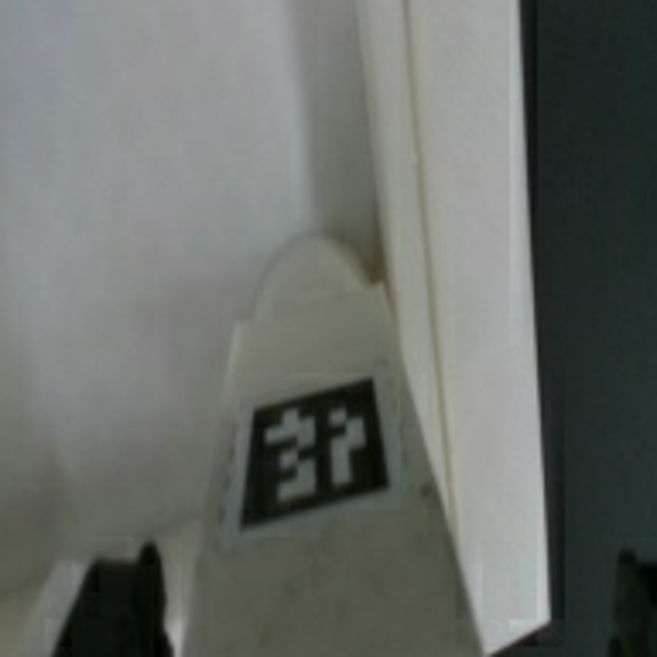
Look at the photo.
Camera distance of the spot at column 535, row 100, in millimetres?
Roughly 133 millimetres.

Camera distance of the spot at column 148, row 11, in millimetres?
Roughly 123 millimetres.

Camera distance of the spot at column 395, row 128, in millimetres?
Roughly 105 millimetres.

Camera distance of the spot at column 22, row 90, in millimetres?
Roughly 125 millimetres.

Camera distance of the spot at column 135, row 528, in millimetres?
Roughly 146 millimetres.

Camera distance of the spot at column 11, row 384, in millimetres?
Roughly 138 millimetres.

